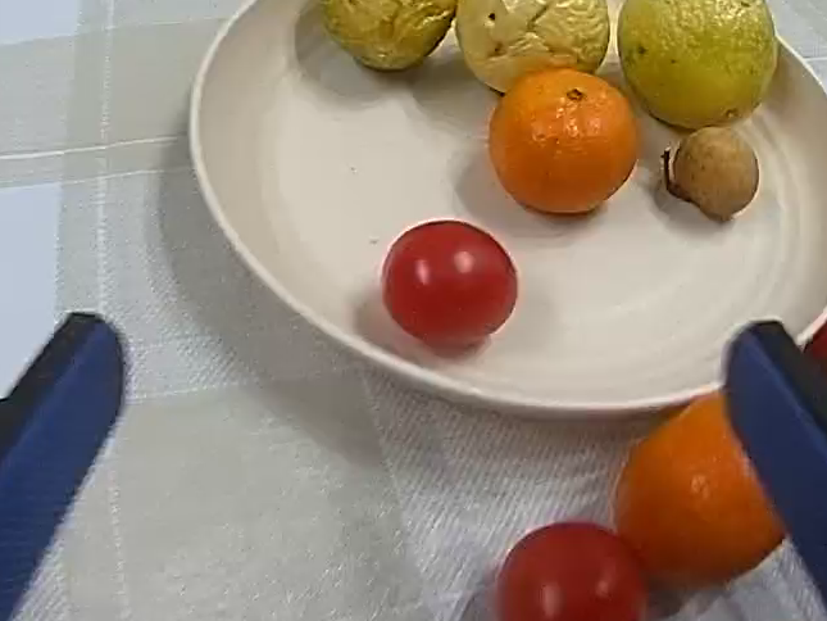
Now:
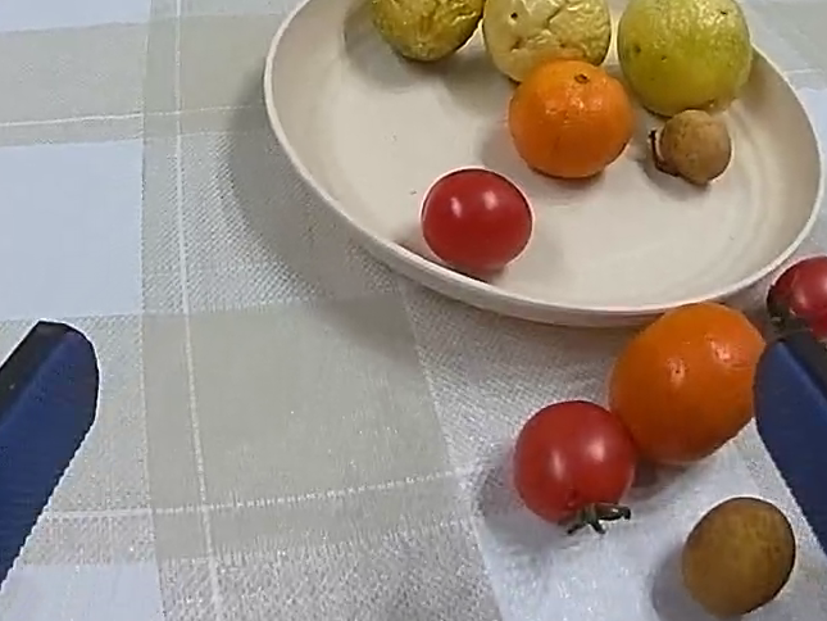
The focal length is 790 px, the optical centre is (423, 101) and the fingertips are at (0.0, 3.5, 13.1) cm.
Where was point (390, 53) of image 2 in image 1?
[348, 61]
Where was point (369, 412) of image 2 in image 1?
[324, 527]
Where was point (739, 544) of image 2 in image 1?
out of view
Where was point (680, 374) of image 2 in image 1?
[702, 489]
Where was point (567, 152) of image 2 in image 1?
[559, 185]
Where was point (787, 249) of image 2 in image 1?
out of view
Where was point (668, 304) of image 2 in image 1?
[687, 392]
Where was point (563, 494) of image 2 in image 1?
out of view
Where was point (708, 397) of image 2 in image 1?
[735, 515]
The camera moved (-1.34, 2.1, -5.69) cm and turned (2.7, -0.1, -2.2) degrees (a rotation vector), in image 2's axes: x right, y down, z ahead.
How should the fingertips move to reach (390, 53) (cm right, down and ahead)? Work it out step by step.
Same point in image 1: (348, 61)
Lens distortion: small
With the camera's turn undone = (348, 61) rotated by (-2.7, 0.1, 2.2) degrees = (350, 95)
Shift in y = 95 − 53 = 42 px
Pixels from centre = 95 − 101 = -6 px
Depth = (focal length × move down − pixels from centre × move ahead) ÷ shift = (790 × 2.1 − (-6) × (-5.69)) ÷ 42 = (1659 − 34.14) ÷ 42 = 1624.86 ÷ 42 = 38.7 cm
Right of the camera = (x − centre x) × depth ÷ focal length = (390 − 423) × 38.7 ÷ 790 = -1.6 cm
Down from the camera = (y − centre y) × depth ÷ focal length = (53 − 101) × 38.7 ÷ 790 = -2.4 cm
Offset = (right, down, depth) − fingertips = (-1.6, -2.4, 38.7) − (0.0, 3.5, 13.1) = (-1.6, -5.9, 25.6) cm
Would the fingertips close on that exact spot? no
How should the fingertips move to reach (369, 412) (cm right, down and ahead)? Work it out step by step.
Same point in image 1: (324, 527)
Lens distortion: too large to triangulate
Depth by eye ≈ 23.5 cm
Right of the camera ≈ -1.7 cm
Down from the camera ≈ 9.8 cm
Offset = (right, down, depth) − fingertips = (-1.7, 9.8, 23.5) − (0.0, 3.5, 13.1) = (-1.7, 6.3, 10.4) cm
Would the fingertips close on that exact spot? no
